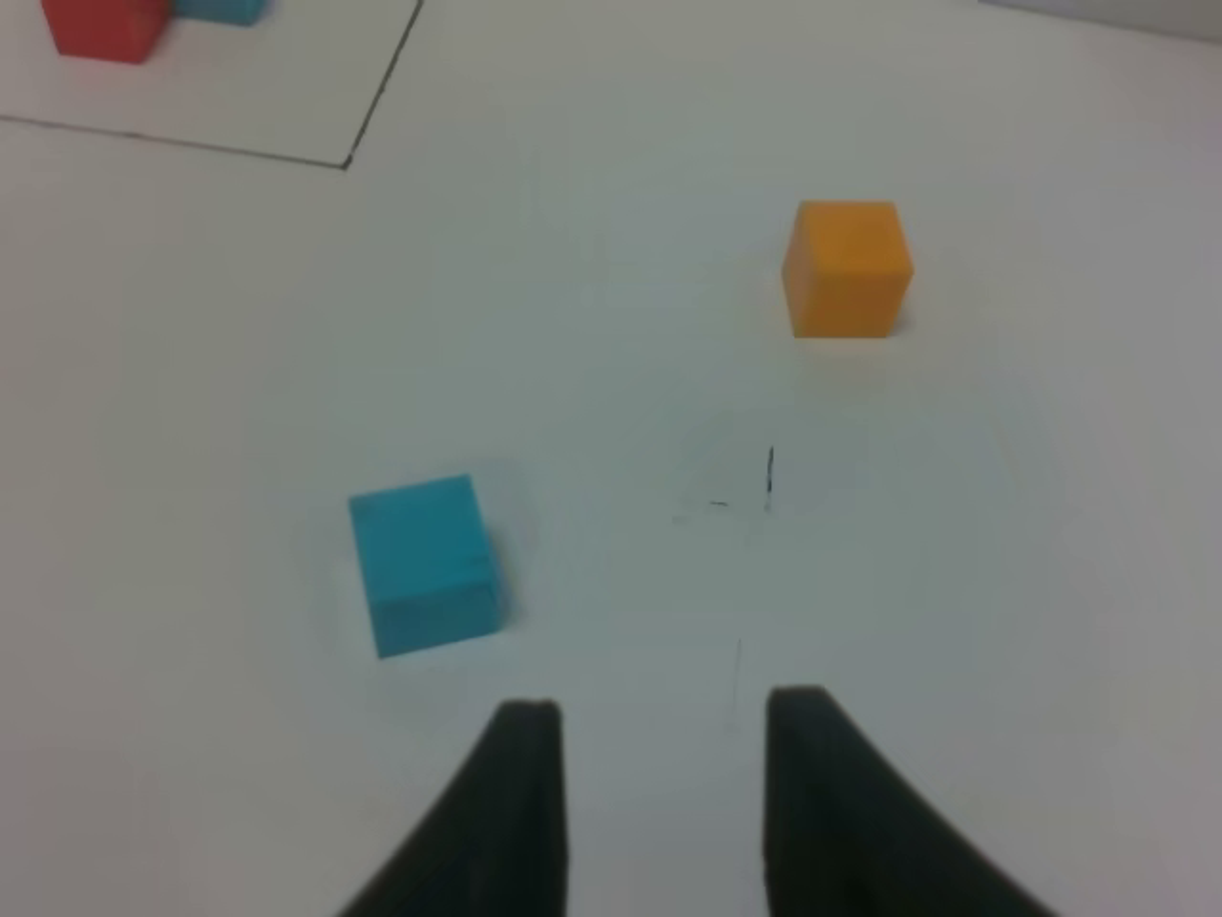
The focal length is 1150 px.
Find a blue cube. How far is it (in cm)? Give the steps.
Pixel: (424, 562)
Edges: (414, 486), (445, 643)
Apparent size = sqrt((445 - 414)^2 + (643 - 486)^2) = 160 px
Actual size: about 5.3 cm
Depth = focal length * actual size / apparent size = 1150 * 5.3 / 160 = 38.1 cm
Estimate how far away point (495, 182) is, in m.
0.53
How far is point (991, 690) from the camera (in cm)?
38.9
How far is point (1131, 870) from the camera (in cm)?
35.4
